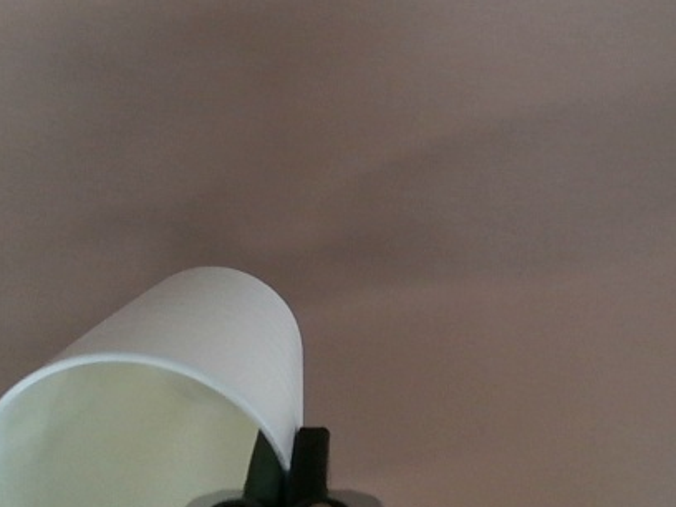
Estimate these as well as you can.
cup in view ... Yep
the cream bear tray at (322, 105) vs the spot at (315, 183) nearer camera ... Cream bear tray not found
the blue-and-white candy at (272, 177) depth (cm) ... No blue-and-white candy in this image
